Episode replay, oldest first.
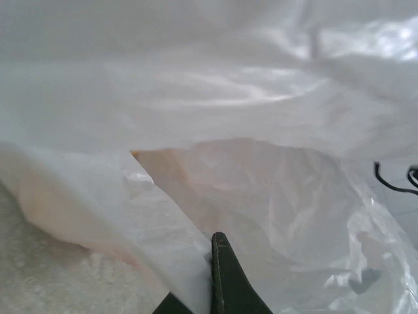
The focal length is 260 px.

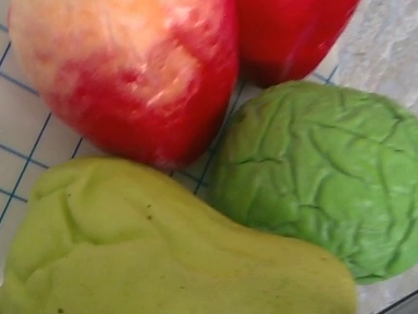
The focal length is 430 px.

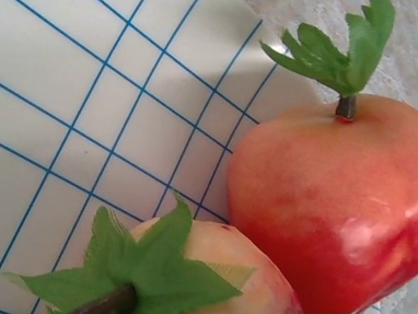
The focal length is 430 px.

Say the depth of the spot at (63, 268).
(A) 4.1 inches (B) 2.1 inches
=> A
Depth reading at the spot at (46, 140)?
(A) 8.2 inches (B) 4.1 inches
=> B
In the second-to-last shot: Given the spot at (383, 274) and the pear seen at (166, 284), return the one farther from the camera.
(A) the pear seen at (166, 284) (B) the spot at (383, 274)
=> B
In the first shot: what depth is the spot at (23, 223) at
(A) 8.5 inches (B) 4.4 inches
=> A
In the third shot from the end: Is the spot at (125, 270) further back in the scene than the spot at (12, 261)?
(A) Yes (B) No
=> A
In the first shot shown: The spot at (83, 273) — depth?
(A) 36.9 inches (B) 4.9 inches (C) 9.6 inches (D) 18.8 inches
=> C
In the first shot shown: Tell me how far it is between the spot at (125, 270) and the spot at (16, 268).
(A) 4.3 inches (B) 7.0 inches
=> A
